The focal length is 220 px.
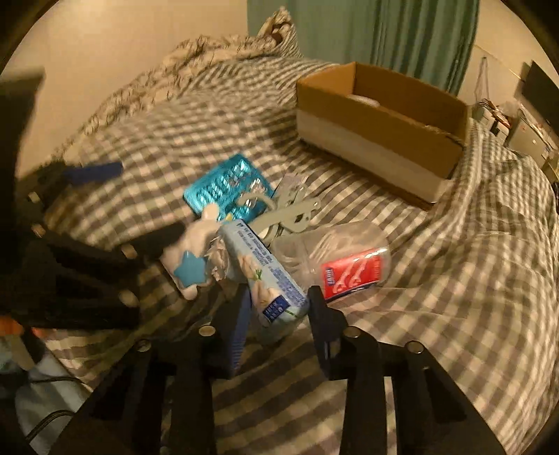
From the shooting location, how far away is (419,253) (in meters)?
0.176

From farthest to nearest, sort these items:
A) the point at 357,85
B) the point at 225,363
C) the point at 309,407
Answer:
the point at 357,85
the point at 309,407
the point at 225,363

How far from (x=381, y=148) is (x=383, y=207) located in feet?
0.224

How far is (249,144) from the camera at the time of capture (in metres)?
0.267

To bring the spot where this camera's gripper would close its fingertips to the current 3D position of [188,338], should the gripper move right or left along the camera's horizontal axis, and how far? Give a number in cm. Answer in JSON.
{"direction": "left", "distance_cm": 3.6}

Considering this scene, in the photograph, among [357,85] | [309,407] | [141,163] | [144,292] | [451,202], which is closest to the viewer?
[309,407]

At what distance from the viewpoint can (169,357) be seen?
0.063m

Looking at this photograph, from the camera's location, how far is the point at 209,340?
71 millimetres

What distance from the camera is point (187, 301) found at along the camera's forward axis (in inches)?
6.36

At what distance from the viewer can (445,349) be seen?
81 millimetres

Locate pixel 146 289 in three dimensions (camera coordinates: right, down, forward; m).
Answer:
(-0.105, 0.043, 0.143)

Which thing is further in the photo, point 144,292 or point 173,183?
point 173,183

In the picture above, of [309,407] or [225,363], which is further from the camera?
[309,407]

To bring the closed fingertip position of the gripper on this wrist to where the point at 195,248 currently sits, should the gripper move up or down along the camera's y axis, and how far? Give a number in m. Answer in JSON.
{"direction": "up", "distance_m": 0.026}

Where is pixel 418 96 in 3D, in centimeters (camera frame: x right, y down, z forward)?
(23.3, -23.2, 25.1)

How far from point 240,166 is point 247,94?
10.34 inches

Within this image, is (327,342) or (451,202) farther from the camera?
(451,202)

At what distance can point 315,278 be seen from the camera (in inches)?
5.75

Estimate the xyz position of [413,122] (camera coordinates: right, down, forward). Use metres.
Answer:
(0.131, -0.110, 0.160)

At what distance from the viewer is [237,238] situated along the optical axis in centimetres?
12.4

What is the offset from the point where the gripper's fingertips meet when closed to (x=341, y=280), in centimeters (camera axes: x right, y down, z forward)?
(4.3, -0.4, 1.9)

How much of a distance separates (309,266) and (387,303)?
0.212ft

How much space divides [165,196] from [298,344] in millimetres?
166

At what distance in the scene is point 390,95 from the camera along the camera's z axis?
0.942 ft

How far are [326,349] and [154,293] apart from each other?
0.453 ft

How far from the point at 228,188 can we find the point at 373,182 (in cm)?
18.1

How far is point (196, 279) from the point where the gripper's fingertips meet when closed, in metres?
0.066
